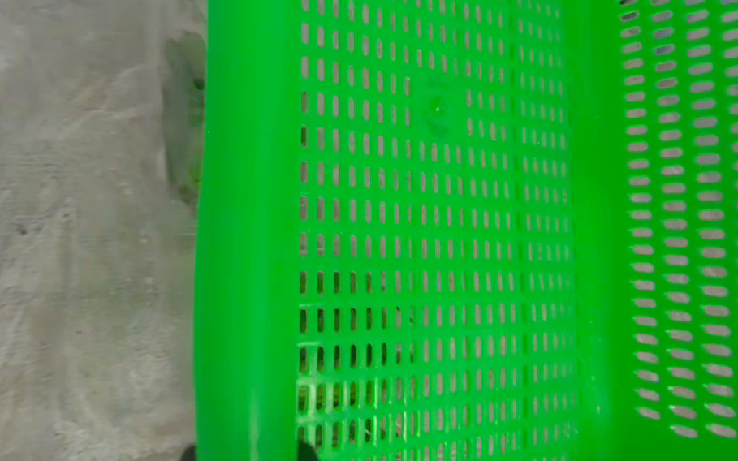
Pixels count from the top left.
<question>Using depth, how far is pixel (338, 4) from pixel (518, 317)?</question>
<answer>Close to 14.3 centimeters.</answer>
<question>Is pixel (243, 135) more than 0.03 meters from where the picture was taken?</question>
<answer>Yes.</answer>
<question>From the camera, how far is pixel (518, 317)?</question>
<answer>Estimated at 25.5 centimeters.</answer>
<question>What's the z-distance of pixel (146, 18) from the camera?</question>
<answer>Somewhere near 38.9 centimeters.</answer>
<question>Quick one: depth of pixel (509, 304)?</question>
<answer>About 25.2 centimeters from the camera.</answer>
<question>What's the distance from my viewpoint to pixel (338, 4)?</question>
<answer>20.1 centimeters from the camera.</answer>
